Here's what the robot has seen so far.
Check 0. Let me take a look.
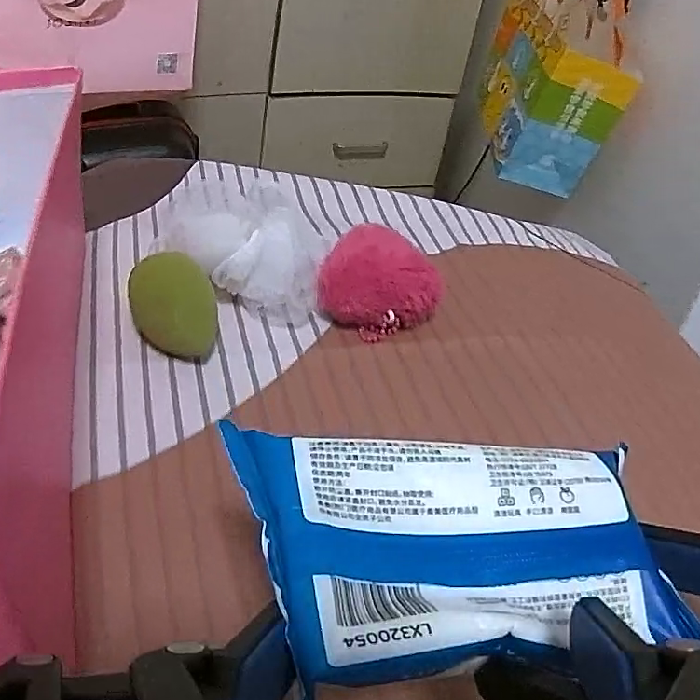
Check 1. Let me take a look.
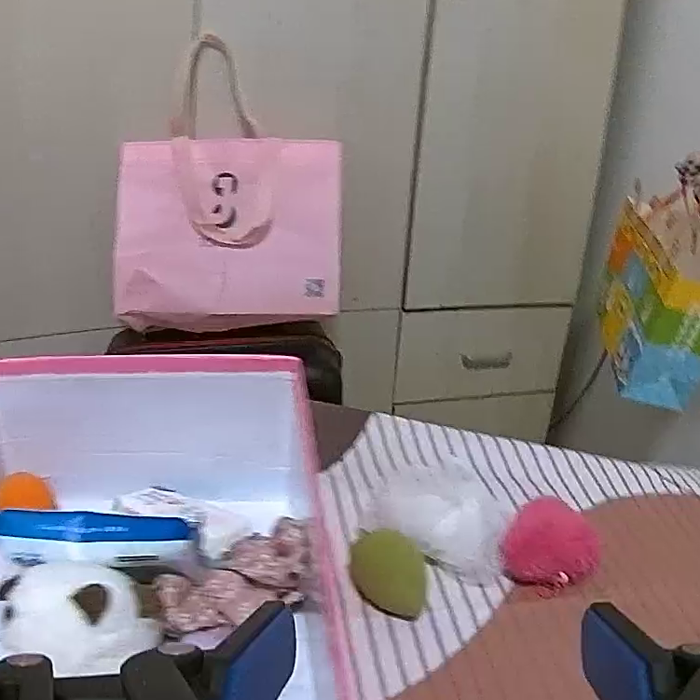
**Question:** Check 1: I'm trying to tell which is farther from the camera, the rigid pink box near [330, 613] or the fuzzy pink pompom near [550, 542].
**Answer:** the fuzzy pink pompom

